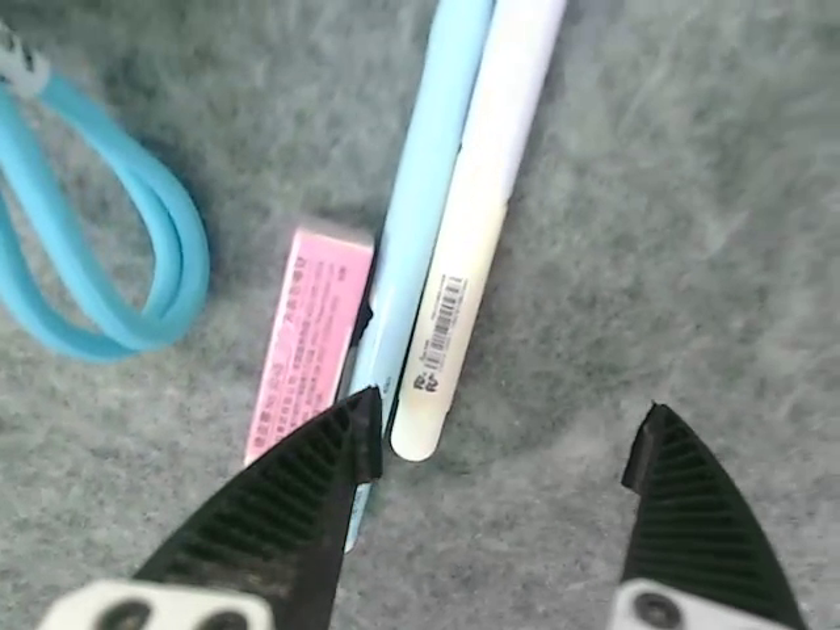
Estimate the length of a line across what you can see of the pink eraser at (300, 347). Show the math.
True size ≈ 1.7 cm
Edges: (270, 340), (349, 358)
Size in the image = √((349 − 270)² + (358 − 340)²) = 81 px
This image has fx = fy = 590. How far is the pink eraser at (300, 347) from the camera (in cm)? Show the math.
Depth = focal length × true size ÷ size in the image = 590 × 1.7 ÷ 81 = 12.4 cm
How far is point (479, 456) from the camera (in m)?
0.150
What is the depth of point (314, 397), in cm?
12.7
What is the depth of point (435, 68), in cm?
11.6
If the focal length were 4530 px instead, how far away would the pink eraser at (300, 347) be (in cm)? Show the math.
Depth = focal length × true size ÷ size in the image = 4530 × 1.7 ÷ 81 = 95.1 cm
